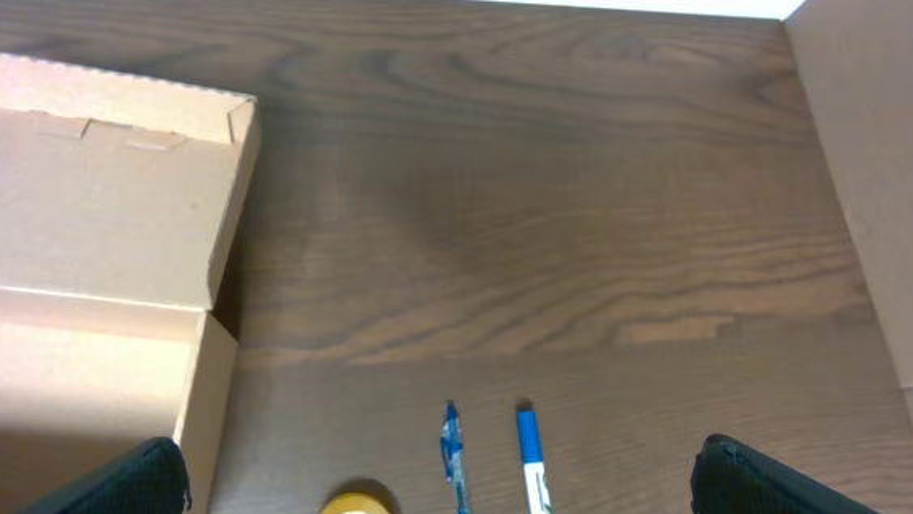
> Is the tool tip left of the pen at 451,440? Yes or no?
yes
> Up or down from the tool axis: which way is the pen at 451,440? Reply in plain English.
For pointing at the pen at 451,440, the required vertical shift in gripper coordinates is down.
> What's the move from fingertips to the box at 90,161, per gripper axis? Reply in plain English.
Head 22.3 centimetres left, 0.6 centimetres up and 26.3 centimetres forward.
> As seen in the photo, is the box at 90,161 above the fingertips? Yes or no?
Yes.
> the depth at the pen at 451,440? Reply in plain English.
Roughly 39.0 centimetres.
